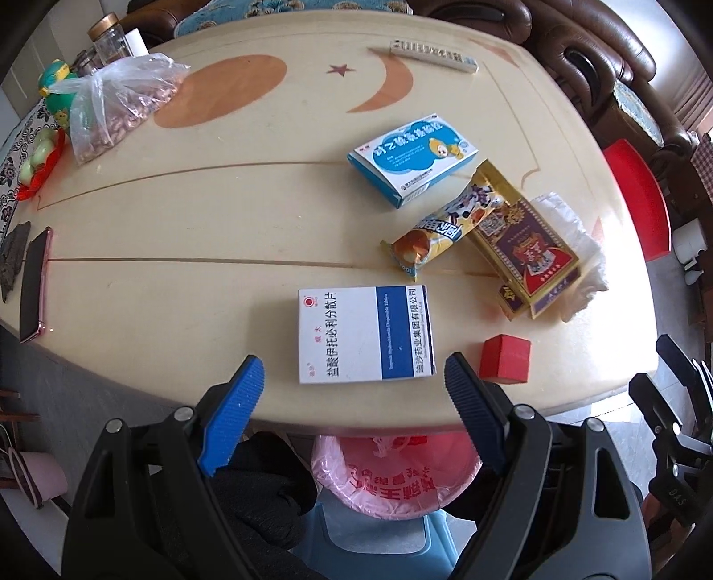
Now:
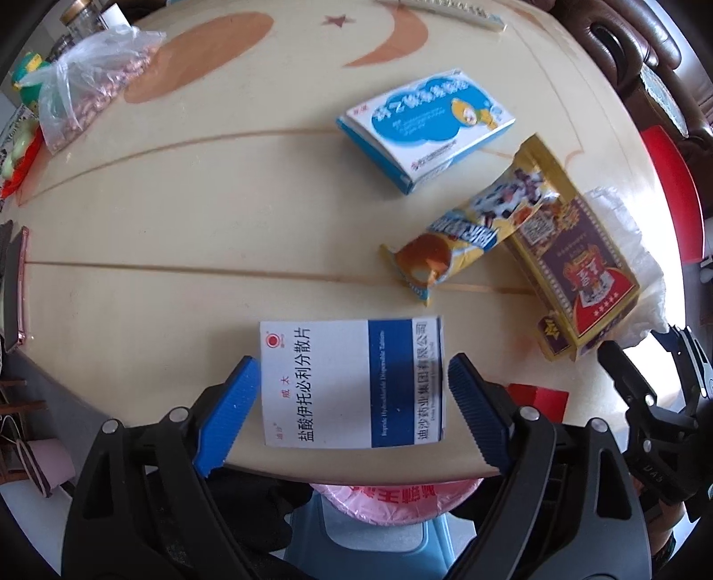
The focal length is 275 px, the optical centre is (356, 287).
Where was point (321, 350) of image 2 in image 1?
[344, 307]
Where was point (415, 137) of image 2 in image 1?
[403, 167]
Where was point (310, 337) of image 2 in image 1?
[336, 298]
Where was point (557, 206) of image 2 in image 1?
[506, 209]
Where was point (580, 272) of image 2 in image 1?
[526, 252]
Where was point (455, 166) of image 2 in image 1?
[432, 187]
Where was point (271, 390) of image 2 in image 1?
[307, 337]
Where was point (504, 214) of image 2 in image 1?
[464, 214]
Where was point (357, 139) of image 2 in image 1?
[362, 168]
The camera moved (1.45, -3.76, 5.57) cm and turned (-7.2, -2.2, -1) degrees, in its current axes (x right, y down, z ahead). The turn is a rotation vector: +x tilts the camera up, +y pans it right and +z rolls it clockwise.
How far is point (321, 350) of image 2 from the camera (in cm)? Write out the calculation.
In image 1: (344, 307)
Lens distortion: small
With the camera's turn undone = (344, 307) rotated by (7.2, 2.2, 1) degrees = (355, 272)
Disparity in y = 272 − 350 = -78 px
Pixels from centre = 272 − 287 = -15 px
Depth = (focal length × move down − pixels from centre × move ahead) ÷ disparity = (275 × (-3.76) − (-15) × 5.57) ÷ (-78) = (-1034 − (-83.55)) ÷ (-78) = -950.45 ÷ (-78) = 12.2 cm
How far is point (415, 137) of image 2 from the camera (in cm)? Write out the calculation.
In image 1: (403, 167)
Lens distortion: too large to triangulate
Depth ≈ 13.7 cm
